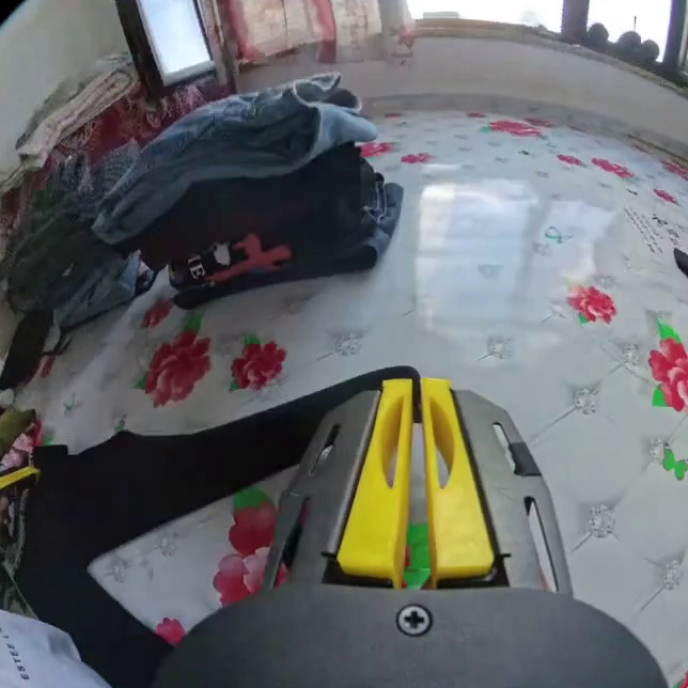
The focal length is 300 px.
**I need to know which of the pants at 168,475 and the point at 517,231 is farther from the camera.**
The point at 517,231.

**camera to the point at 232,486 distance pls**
353 mm.

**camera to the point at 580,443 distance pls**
272 mm.

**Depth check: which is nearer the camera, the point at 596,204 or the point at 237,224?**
The point at 237,224.

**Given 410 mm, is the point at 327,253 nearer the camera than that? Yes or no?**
No.

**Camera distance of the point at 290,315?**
514 mm.

